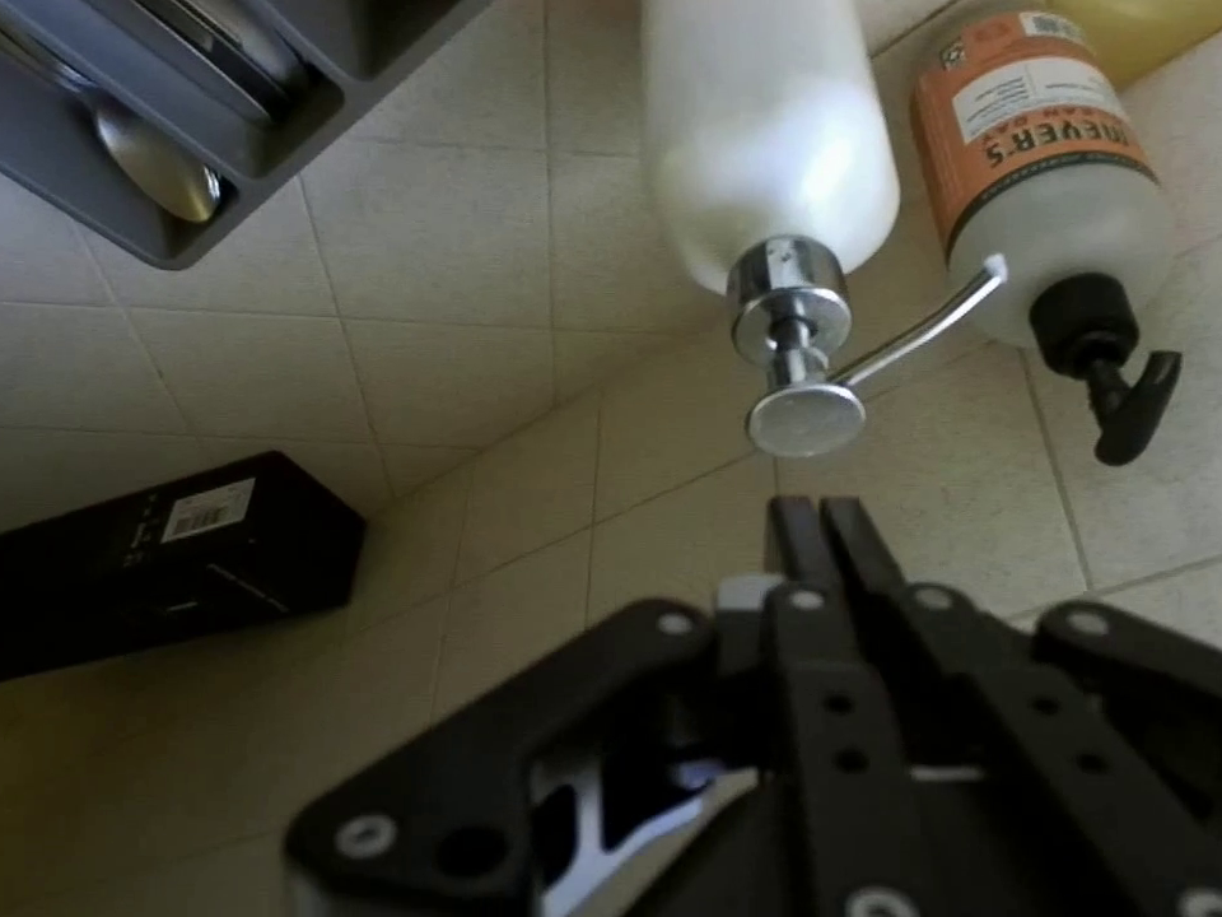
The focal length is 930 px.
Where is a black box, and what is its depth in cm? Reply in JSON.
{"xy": [219, 552], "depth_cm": 53.0}
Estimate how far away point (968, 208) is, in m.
0.296
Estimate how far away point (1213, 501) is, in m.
0.273
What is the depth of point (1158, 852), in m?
0.075
